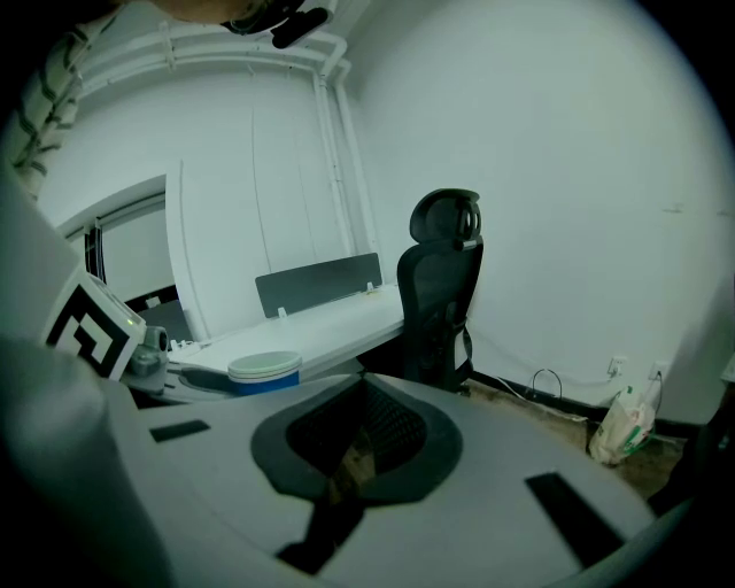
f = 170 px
Between the surface at (396,310) and the surface at (258,190), the nearer to the camera turns out to be the surface at (396,310).
Between the surface at (237,346) and the surface at (510,295), the nearer to the camera turns out to be the surface at (237,346).
Between the surface at (377,331) and the surface at (477,395), the nearer to the camera turns out to be the surface at (377,331).
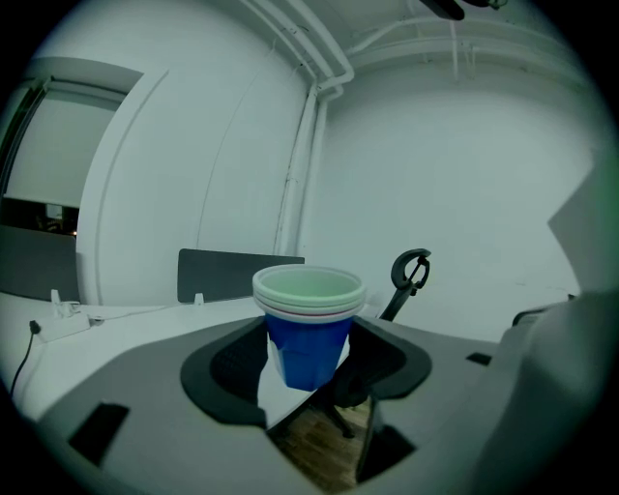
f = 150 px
Between the surface at (232,226) and the surface at (368,243), the nearer to the camera turns out to be the surface at (232,226).
Between the surface at (215,184) and the surface at (182,270), the nearer to the camera turns out to be the surface at (182,270).
